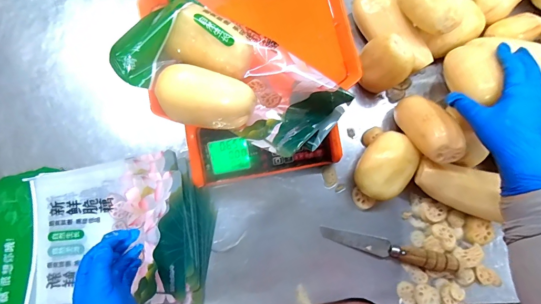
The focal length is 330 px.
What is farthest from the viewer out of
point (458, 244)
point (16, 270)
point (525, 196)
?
point (458, 244)

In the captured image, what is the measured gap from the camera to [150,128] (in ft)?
1.837

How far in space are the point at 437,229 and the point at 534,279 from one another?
15.3 centimetres

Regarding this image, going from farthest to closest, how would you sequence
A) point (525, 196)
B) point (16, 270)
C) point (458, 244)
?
point (458, 244) → point (16, 270) → point (525, 196)

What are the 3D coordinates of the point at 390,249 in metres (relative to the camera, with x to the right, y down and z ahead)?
(0.186, 0.151, 0.515)

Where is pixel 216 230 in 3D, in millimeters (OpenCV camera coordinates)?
(-88, 127, 516)

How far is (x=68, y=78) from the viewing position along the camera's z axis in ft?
1.876

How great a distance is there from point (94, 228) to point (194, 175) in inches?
7.22

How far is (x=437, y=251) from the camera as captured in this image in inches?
20.27

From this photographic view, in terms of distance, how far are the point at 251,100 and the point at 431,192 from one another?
0.318 meters

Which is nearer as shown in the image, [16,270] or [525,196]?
[525,196]

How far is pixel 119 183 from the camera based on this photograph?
0.514 meters

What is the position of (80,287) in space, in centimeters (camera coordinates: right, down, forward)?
(-21.5, 15.3, 35.2)

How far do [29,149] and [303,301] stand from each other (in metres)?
0.520

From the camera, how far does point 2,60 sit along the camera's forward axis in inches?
22.54

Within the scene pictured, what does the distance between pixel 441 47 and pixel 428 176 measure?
22.2 centimetres

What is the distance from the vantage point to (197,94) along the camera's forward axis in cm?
36.0

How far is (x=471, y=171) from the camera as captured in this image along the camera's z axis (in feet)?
1.665

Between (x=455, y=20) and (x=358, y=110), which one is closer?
(x=455, y=20)

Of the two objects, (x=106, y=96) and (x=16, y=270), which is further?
(x=106, y=96)

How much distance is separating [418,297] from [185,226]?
0.366 metres

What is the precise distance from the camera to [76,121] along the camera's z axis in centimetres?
55.6

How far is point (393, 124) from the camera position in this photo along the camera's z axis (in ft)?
1.827
